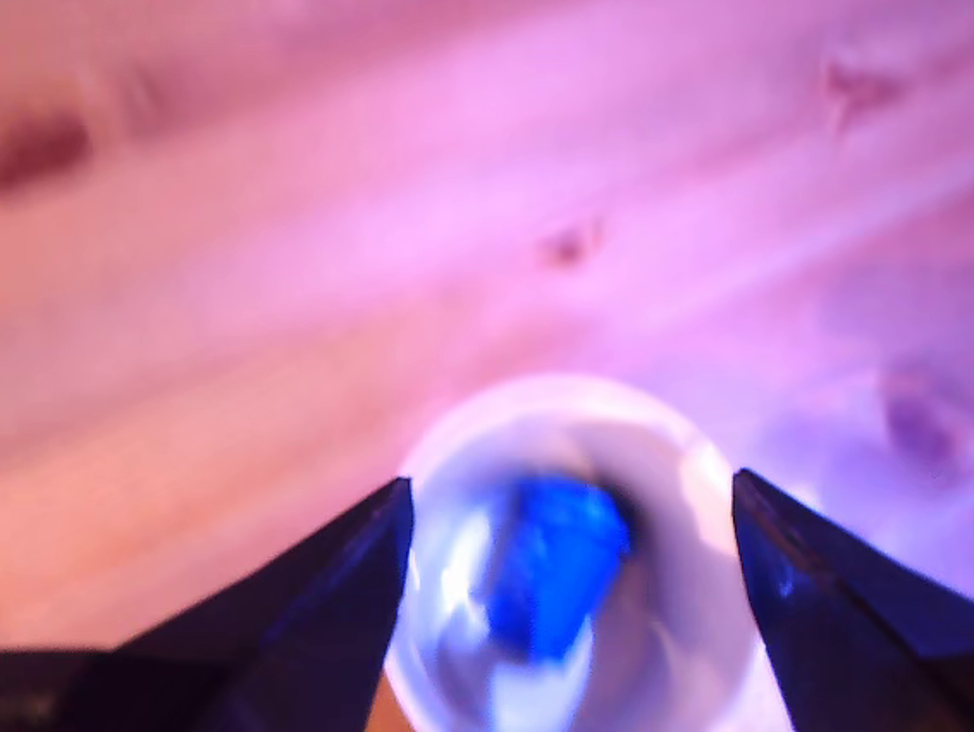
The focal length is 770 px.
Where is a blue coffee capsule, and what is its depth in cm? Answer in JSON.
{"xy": [558, 567], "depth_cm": 20.5}
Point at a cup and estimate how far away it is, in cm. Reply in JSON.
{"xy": [568, 398], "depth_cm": 17.7}
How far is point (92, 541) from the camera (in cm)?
23.0
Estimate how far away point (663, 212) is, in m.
0.294
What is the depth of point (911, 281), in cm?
29.1
